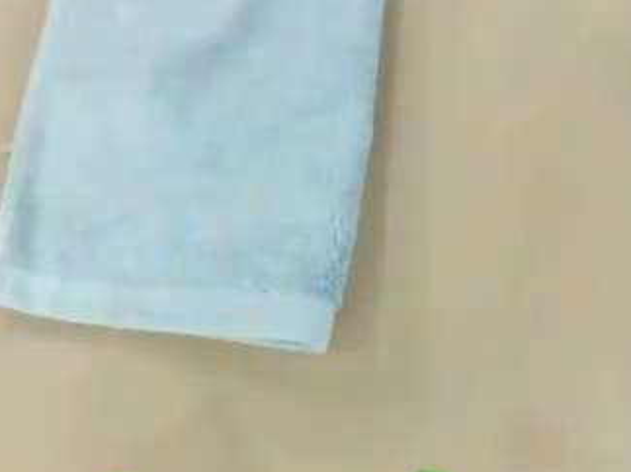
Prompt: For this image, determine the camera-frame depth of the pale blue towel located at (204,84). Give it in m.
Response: 0.328 m.

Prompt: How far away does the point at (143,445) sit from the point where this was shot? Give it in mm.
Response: 297 mm.

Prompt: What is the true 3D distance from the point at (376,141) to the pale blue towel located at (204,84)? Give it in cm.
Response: 8.5 cm.

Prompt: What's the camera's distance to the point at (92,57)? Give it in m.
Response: 0.335 m.

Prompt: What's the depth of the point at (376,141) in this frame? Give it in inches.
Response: 12.7 in.

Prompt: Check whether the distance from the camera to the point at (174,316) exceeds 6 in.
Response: Yes.

